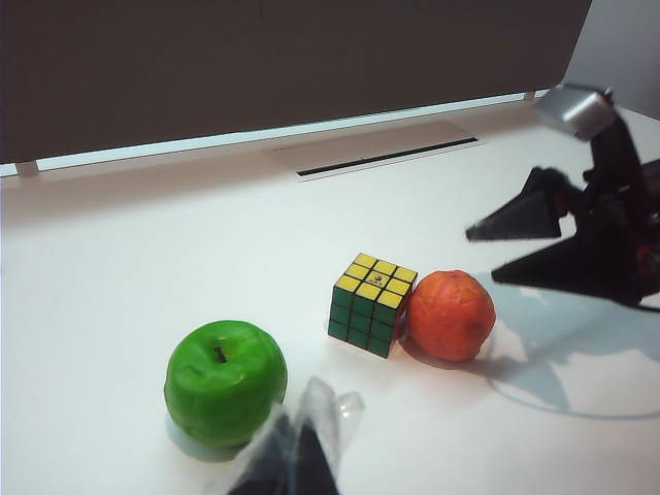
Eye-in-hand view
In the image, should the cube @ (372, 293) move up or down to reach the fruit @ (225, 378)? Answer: down
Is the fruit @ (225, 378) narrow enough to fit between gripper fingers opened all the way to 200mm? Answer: yes
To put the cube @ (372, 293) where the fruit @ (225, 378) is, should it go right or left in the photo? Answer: left
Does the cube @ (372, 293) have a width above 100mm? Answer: no
